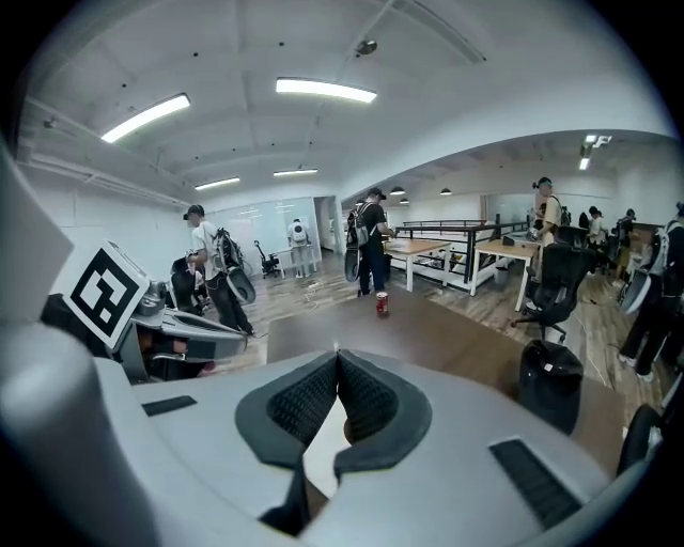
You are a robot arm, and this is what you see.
[request] hey which is further back, pixel (313, 276) or pixel (336, 165)
Answer in JSON.
[reply] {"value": "pixel (336, 165)"}
[request] Calculate the distance from pixel (336, 165) to pixel (206, 156). Report lengths in feet. Answer in JSON.
[reply] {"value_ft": 13.5}
[request] Depth of pixel (206, 156) minus depth of pixel (432, 309) (feet)? Answer in JSON.
[reply] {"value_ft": 7.4}
